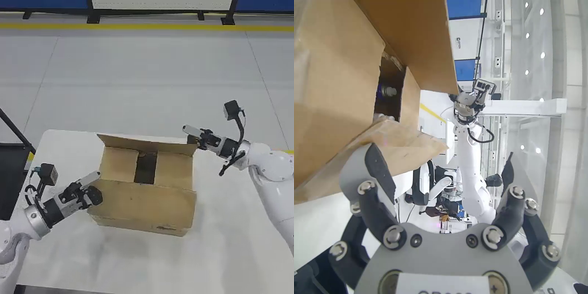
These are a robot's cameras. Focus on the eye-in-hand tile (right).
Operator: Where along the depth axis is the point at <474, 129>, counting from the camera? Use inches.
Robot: It's about 18.8 in away.
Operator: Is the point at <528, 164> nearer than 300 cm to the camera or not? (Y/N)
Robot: N
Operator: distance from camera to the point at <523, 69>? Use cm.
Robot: The camera is 580.2 cm from the point at <523, 69>.
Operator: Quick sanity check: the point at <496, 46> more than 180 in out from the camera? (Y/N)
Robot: Y
